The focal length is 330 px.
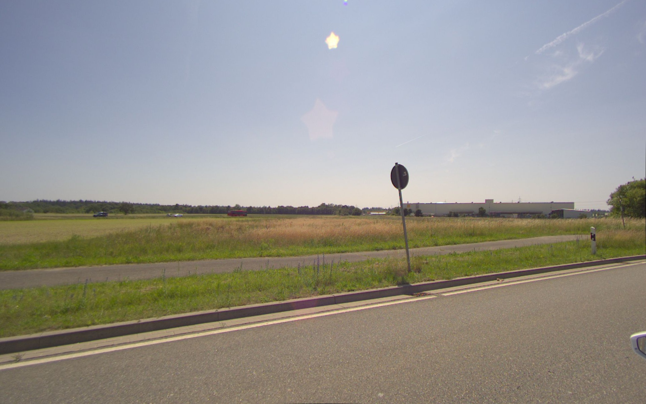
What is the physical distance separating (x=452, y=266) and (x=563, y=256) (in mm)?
5213

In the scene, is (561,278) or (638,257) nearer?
(561,278)

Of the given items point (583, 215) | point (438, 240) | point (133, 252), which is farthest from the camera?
point (583, 215)

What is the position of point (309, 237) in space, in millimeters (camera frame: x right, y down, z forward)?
(-721, 1427, 14986)

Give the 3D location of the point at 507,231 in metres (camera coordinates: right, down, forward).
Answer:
(13.27, 1.86, 24.10)

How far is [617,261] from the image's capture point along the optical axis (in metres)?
10.7

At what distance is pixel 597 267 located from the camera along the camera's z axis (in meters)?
9.38

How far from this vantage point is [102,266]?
27.7 feet

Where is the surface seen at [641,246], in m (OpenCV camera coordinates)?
(14.03, 1.80, 14.72)

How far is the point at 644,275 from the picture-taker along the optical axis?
8178 mm

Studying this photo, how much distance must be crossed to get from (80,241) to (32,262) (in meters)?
2.87

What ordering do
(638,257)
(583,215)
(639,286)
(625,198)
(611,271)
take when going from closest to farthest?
(639,286)
(611,271)
(638,257)
(583,215)
(625,198)

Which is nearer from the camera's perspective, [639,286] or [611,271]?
[639,286]

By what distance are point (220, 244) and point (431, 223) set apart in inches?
599

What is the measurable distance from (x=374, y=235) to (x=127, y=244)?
1106cm

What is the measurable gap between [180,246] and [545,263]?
11.9m

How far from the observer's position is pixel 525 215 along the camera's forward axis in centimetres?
3205

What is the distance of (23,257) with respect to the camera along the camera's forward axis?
9.04 m

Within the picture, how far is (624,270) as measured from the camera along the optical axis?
349 inches

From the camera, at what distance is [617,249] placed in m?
12.6

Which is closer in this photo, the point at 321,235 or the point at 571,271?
the point at 571,271

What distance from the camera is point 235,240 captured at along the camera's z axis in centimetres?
1342

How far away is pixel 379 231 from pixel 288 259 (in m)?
8.66
